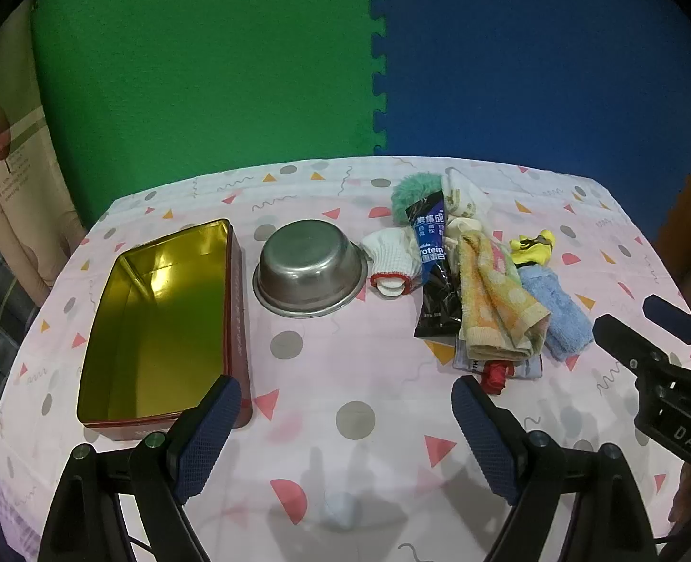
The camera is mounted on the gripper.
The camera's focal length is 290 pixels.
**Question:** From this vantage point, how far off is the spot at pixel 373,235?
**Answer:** 331 millimeters

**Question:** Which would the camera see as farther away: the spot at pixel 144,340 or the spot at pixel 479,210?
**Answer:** The spot at pixel 479,210

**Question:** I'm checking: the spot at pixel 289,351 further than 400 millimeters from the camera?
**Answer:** No

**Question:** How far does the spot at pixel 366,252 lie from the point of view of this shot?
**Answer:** 335 millimeters

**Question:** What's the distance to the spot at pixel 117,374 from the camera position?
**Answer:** 243 millimeters

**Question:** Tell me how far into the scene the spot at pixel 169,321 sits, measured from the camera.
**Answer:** 290 millimeters

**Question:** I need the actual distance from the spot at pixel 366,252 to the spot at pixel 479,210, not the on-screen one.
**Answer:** 145 millimeters

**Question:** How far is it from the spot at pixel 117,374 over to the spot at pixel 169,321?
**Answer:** 91 millimeters

